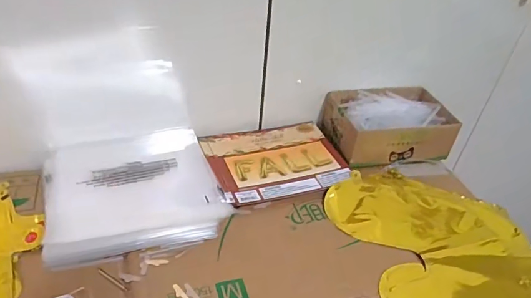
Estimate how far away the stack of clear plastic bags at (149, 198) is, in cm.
57.4
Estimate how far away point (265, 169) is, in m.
0.65
